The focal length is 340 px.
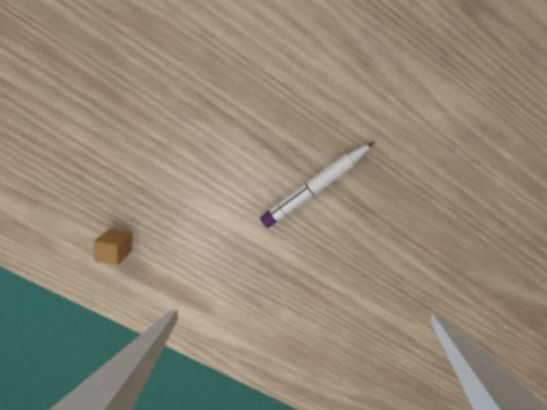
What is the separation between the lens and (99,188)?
397mm

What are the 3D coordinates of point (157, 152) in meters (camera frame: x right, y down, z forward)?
(-0.122, -0.055, 0.380)

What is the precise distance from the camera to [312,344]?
44.7 centimetres

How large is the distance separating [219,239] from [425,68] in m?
0.286

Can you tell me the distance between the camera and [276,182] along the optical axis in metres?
0.382

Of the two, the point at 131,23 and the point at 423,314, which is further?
the point at 423,314

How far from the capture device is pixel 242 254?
411 millimetres

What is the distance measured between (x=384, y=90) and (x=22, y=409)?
1728 millimetres

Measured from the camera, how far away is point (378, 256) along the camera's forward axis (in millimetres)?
402

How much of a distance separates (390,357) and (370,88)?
1.126 feet

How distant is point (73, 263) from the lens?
1.405ft

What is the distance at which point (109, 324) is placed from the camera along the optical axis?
121.5 centimetres

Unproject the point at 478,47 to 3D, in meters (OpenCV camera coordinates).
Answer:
(0.199, -0.152, 0.327)

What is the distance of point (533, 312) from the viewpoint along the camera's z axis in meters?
0.413

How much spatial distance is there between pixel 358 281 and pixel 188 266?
8.10 inches
